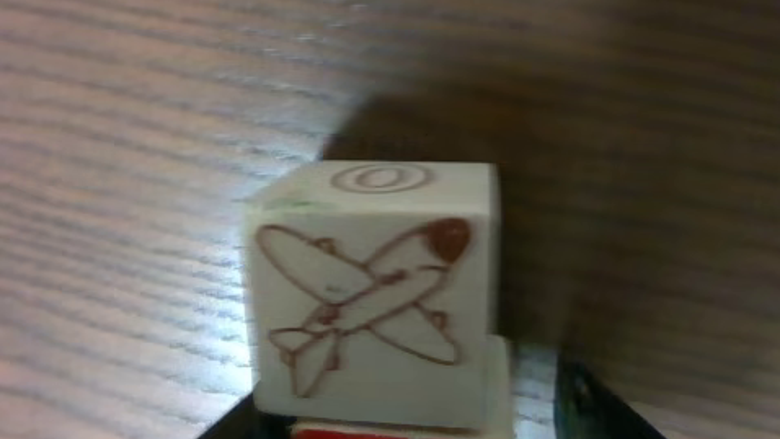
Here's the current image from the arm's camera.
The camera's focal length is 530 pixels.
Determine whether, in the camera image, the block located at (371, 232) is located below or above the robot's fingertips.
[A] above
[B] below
[A] above
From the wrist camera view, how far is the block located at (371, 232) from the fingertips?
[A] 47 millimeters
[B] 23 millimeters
[A] 47 millimeters
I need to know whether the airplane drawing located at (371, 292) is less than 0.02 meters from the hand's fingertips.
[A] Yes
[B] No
[B] No
